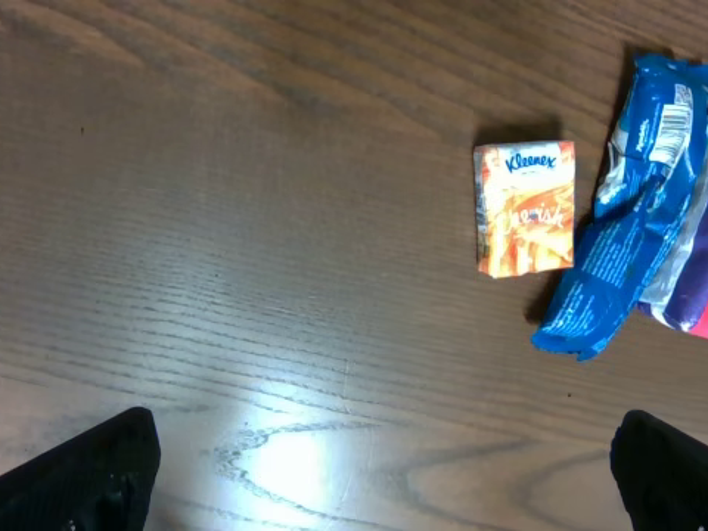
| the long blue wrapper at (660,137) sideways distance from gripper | 15.7 cm to the right |
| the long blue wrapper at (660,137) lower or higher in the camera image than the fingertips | Higher |
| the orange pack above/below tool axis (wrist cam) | 0.4 cm up |
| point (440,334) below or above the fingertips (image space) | Above |
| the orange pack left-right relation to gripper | Right |
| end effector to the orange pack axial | 18.5 cm |
